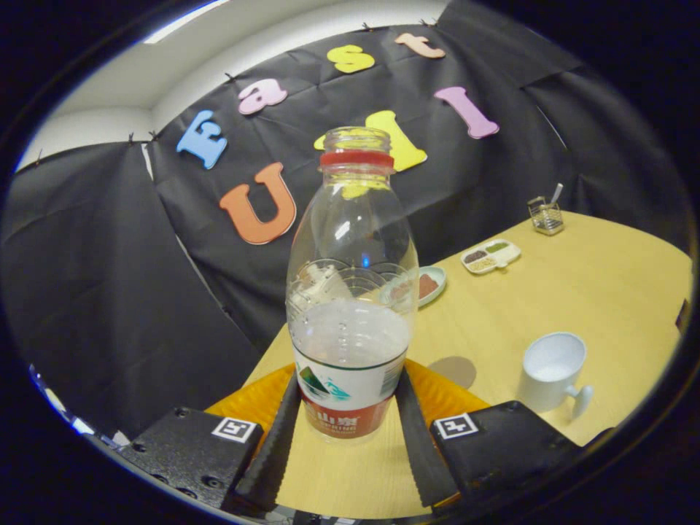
What's the 3D distance the spot at pixel (382, 358) to the spot at pixel (360, 137) in centimetres?

~10.4cm

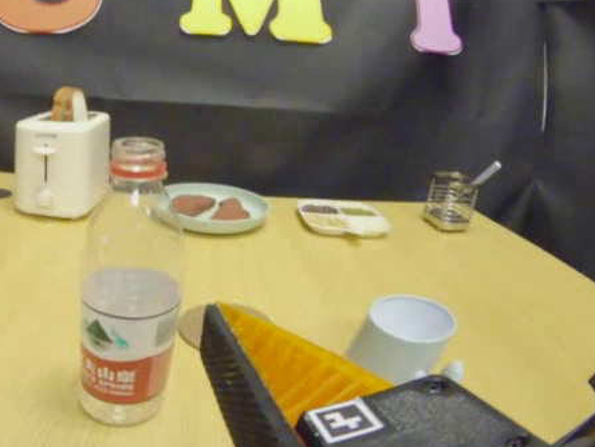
What's the 3D distance the spot at pixel (105, 128) to the spot at pixel (369, 420) in centimetres?

~66.7cm

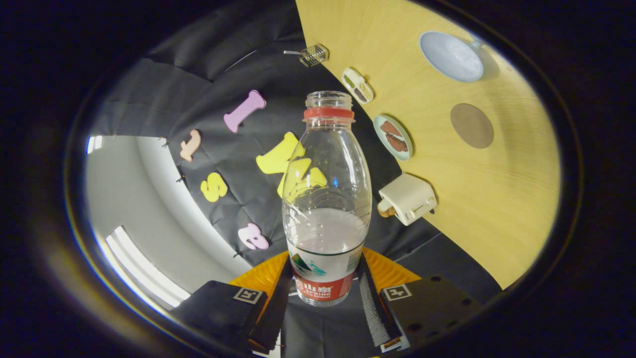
What's the 3D distance the spot at pixel (230, 76) to the spot at pixel (322, 125) in centimetres?

~109.8cm

